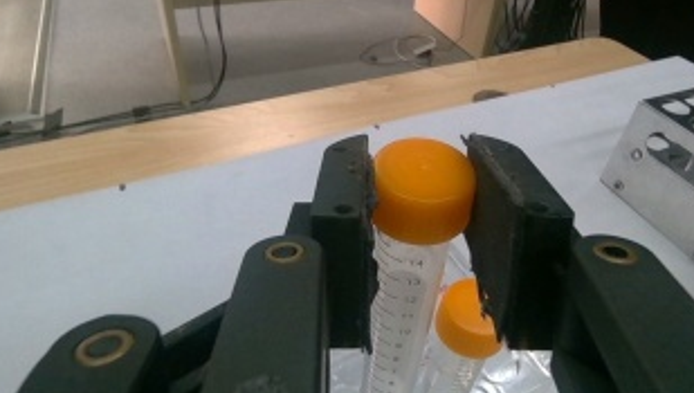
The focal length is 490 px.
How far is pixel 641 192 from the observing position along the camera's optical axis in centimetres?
33.7

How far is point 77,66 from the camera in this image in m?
1.783

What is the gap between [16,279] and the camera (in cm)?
28.3

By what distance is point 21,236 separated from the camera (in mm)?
306

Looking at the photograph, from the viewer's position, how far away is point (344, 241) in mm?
80

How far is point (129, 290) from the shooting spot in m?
0.281

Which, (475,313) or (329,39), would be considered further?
(329,39)

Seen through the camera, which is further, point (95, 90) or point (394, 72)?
point (394, 72)

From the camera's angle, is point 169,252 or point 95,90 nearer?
point 169,252

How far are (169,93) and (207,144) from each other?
4.550 feet

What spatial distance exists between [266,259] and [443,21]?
2176 mm

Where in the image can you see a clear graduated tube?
(407, 290)

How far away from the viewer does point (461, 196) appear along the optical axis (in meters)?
0.104

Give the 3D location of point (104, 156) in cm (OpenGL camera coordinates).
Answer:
(-19.4, 3.3, -39.5)

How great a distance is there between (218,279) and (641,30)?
4.523ft

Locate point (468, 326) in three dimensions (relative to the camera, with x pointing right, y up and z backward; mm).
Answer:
(32, -34, -127)

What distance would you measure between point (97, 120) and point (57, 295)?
4.685 ft

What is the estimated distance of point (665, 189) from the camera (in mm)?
319
